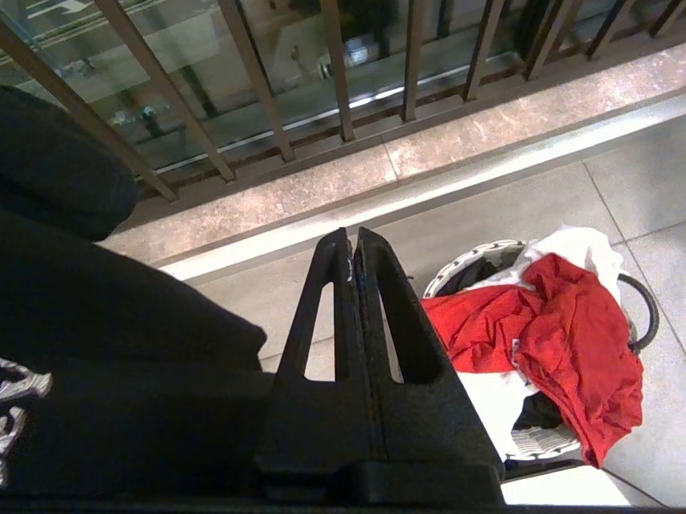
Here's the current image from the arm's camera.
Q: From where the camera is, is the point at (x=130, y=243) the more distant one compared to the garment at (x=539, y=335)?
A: Yes
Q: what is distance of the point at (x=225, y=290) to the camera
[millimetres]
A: Depth: 1243 millimetres.
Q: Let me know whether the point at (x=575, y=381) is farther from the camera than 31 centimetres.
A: Yes
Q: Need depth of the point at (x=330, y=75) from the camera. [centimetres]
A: Looks like 81.1 centimetres.
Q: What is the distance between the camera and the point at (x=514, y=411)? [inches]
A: Around 31.7 inches.
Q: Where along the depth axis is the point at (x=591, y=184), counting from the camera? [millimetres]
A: 1249 millimetres or so.
